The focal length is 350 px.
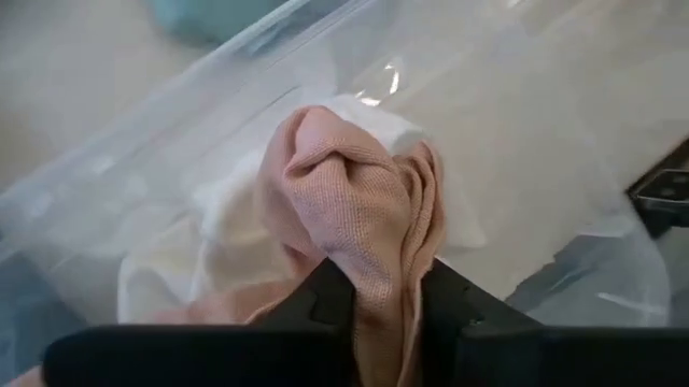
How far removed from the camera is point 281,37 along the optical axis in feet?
0.828

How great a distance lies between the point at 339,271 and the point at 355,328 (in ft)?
0.043

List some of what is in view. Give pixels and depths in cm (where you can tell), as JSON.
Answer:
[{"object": "pink towel", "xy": [361, 219], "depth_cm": 8.0}, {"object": "white towel", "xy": [233, 232]}]

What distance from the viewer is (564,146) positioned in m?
0.316

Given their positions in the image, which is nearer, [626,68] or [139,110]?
[139,110]

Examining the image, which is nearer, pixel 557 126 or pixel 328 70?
pixel 328 70

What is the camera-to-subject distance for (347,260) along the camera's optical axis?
0.080 meters

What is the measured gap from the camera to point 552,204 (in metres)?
0.318

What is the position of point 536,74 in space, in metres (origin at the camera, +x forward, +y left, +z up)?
(0.303, -0.166, 0.107)

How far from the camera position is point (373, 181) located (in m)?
0.086

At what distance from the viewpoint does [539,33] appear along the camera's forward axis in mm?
300

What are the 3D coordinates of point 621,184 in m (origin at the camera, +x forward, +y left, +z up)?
(0.336, -0.267, 0.012)

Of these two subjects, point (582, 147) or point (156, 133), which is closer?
point (156, 133)

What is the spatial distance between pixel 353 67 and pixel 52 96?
0.203 meters

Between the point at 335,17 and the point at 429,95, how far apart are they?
3.69 inches

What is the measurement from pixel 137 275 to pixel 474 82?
294mm

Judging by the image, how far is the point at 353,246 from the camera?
0.079 m

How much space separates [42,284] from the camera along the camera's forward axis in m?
0.229
